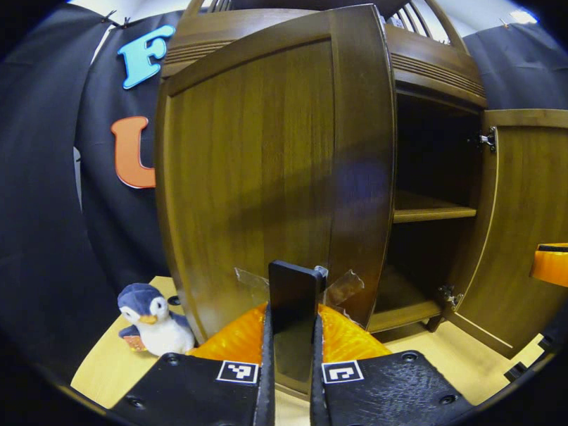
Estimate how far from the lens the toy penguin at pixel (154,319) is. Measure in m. 0.321 meters from the camera.
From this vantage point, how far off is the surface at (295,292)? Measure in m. The surface at (295,292) sits about 0.113 meters away.
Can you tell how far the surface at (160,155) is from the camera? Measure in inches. Roughly 9.2 inches from the viewpoint.
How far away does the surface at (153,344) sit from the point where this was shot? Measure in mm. 323 millimeters or so.
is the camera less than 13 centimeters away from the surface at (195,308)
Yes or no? no
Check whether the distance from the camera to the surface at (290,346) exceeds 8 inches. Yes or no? no
